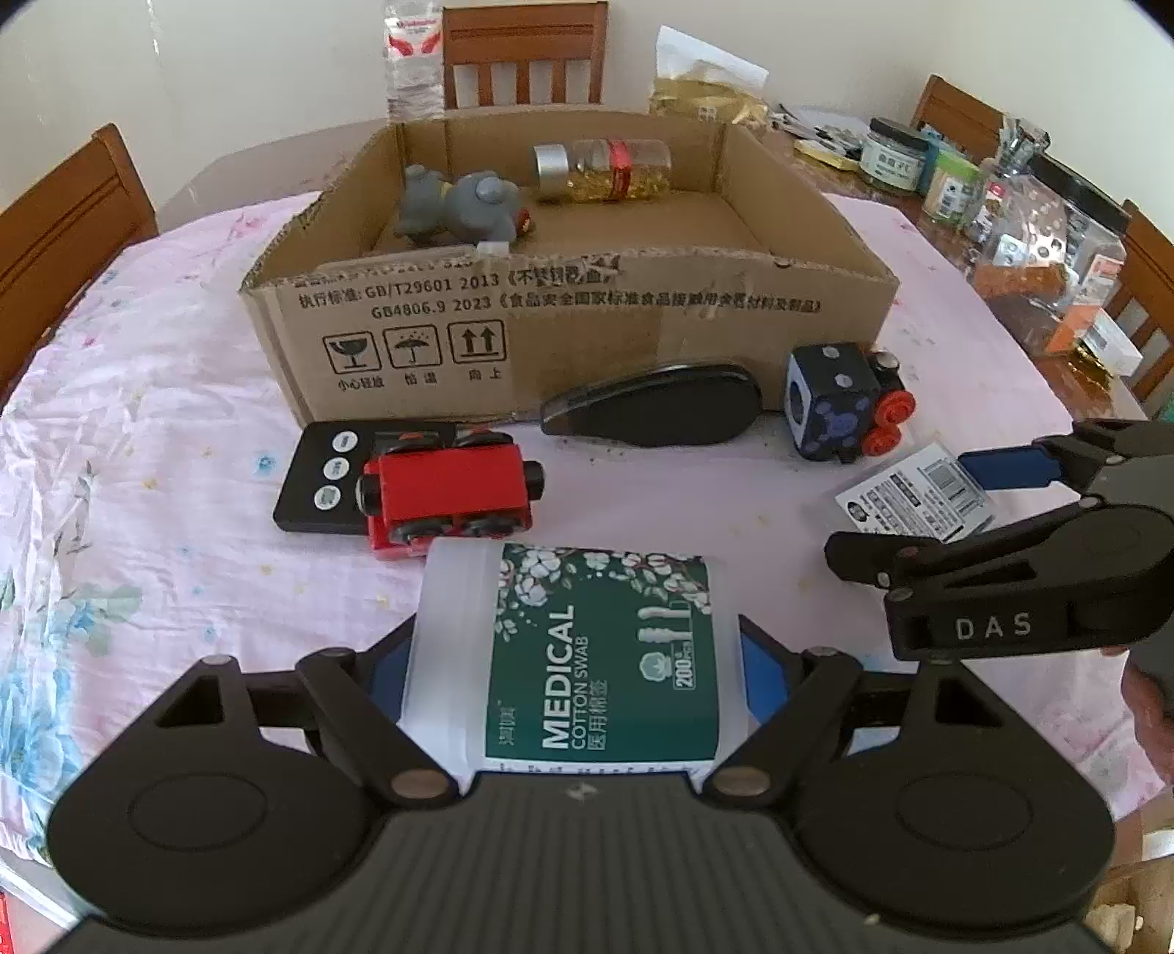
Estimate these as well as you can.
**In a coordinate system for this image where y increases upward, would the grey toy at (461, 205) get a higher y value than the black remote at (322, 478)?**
yes

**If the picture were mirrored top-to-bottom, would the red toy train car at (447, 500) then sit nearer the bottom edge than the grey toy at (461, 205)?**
no

